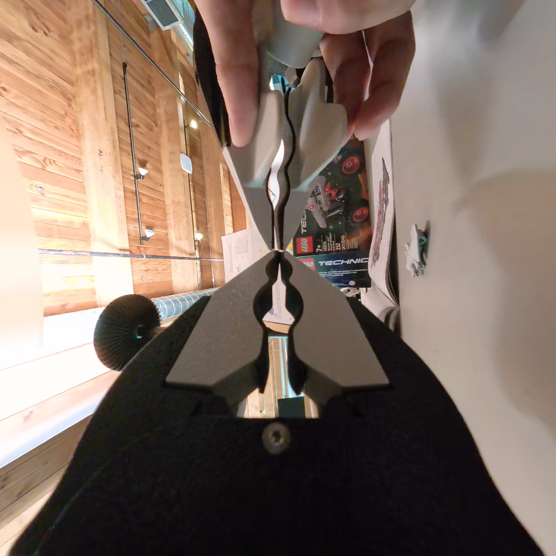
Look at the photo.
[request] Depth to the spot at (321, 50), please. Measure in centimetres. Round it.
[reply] Approximately 13cm
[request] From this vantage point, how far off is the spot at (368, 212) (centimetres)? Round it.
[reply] Approximately 41cm
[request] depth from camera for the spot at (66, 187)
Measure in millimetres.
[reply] Approximately 2416mm
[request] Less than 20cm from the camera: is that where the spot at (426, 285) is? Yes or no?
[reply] Yes
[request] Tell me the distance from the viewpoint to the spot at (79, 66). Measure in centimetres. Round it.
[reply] Approximately 254cm
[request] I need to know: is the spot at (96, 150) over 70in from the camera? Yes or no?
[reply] Yes
